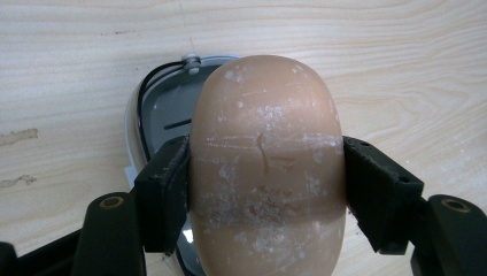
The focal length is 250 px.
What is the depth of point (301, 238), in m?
0.08
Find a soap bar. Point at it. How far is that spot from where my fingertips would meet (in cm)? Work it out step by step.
Where the fingertips would meet: pixel (264, 154), depth ≈ 11.4 cm
Soap bar: pixel (268, 161), depth ≈ 8.1 cm
Forward = object depth − fingertip depth = 8.1 − 11.4 = -3.3 cm
Right of the fingertips ≈ -0.2 cm
Down from the fingertips ≈ 0.0 cm
Total distance = √(forward² + right² + down²) = √((-3.3)² + (-0.2)² + 0.0²) = 3.3 cm
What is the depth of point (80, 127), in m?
0.16
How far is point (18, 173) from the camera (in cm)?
14.4
